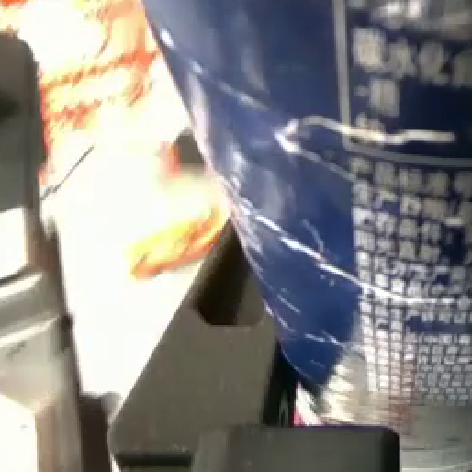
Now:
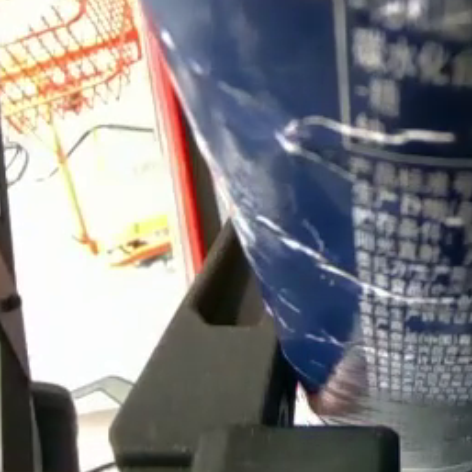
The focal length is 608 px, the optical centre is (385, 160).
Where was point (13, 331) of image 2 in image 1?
[73, 343]
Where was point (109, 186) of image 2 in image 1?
[113, 200]
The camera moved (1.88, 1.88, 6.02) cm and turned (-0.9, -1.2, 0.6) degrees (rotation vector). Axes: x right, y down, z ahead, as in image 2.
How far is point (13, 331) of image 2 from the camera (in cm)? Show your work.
Same point in image 1: (73, 343)
Lens distortion: small
Corrected for the turn = (73, 343) rotated by (0.9, 1.2, -0.6) degrees = (92, 334)
Parallax in x = 92 − 13 = 79 px
Pixels from centre = 92 − 385 = -293 px
Depth = (focal length × move right − pixels from centre × move ahead) / parallax = (608 × 1.88 − (-293) × 6.02) / 79 = (1143.04 − (-1763.86)) / 79 = 2906.9 / 79 = 36.8 cm
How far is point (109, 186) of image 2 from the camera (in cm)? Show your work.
Same point in image 1: (113, 200)
Lens distortion: small
Corrected for the turn = (113, 200) rotated by (0.9, 1.2, -0.6) degrees = (129, 193)
Parallax in x = 129 − 109 = 20 px
Pixels from centre = 129 − 385 = -256 px
Depth = (focal length × move right − pixels from centre × move ahead) / parallax = (608 × 1.88 − (-256) × 6.02) / 20 = (1143.04 − (-1541.12)) / 20 = 2684.16 / 20 = 134.2 cm
